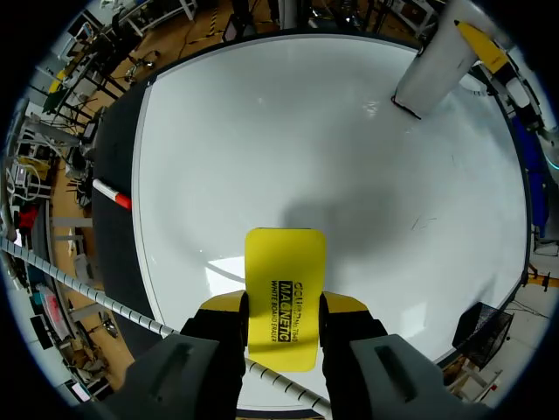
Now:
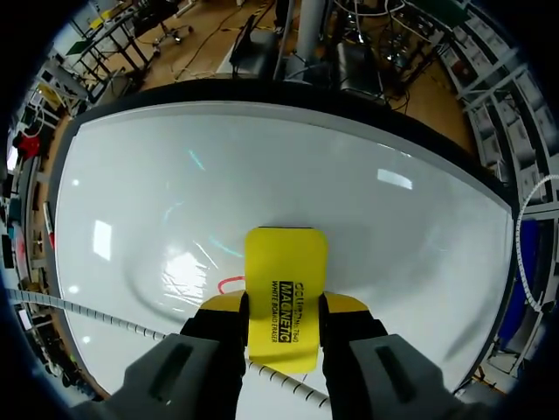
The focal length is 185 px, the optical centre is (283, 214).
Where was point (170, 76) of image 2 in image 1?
hidden
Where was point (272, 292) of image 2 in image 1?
moved
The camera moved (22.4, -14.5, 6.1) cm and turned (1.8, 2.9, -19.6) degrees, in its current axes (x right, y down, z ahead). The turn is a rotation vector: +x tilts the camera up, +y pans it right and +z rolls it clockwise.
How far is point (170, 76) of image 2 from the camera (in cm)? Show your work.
In image 1: hidden, so can't triangulate
Depth by eye ≈ 101.0 cm
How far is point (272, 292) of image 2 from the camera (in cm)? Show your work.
In image 1: it moved, so can't triangulate
Depth by eye ≈ 10.4 cm
